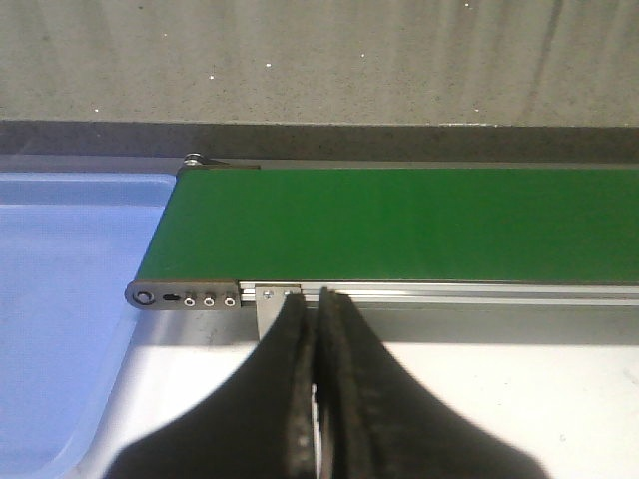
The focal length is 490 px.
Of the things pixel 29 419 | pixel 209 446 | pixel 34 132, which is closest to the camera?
pixel 209 446

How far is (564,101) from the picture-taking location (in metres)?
0.526

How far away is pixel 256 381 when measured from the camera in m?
0.078

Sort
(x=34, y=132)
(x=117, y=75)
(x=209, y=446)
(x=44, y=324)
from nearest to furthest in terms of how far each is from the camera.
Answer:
(x=209, y=446) → (x=44, y=324) → (x=34, y=132) → (x=117, y=75)

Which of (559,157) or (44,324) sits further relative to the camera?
(559,157)

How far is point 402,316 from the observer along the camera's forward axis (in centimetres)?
41.8

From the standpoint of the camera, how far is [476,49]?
660 millimetres

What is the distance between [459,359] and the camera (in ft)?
1.259

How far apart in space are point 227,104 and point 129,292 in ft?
0.809

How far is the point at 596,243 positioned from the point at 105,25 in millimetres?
710

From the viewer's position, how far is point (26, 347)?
388 millimetres

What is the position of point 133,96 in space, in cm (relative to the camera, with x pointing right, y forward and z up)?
(-20.4, 53.8, 13.2)

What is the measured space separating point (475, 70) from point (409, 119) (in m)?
0.164

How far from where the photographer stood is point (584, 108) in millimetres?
513

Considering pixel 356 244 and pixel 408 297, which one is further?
pixel 356 244

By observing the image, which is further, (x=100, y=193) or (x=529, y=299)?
(x=100, y=193)

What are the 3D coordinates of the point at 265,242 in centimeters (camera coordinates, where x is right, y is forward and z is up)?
(-4.4, 38.6, -2.0)

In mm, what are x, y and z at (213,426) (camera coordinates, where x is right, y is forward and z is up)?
(-14, 65, -28)

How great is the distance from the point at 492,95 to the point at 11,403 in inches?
20.62

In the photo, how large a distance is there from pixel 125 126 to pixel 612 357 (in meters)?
0.482

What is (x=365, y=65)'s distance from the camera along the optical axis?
0.614 metres

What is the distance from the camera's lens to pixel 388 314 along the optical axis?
16.51 inches

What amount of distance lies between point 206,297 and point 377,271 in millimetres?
126
